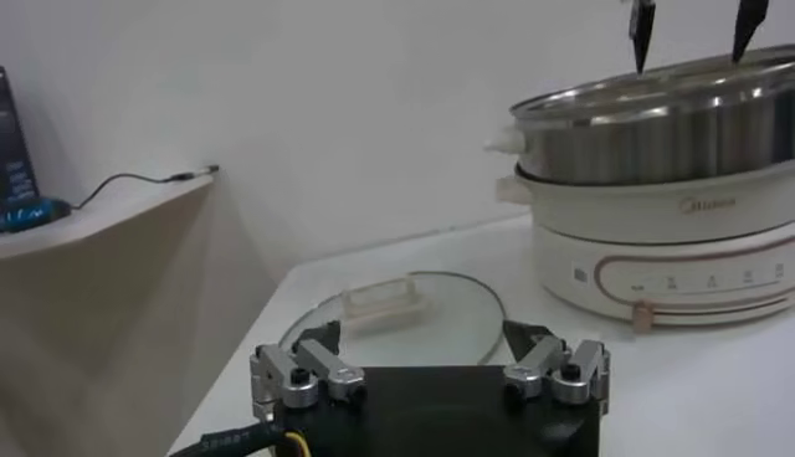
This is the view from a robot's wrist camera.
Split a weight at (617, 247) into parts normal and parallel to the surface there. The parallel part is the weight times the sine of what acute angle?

roughly 83 degrees

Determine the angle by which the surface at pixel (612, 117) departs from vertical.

roughly 7 degrees

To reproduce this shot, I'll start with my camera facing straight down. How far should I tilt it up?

roughly 72 degrees

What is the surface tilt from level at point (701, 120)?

roughly 89 degrees

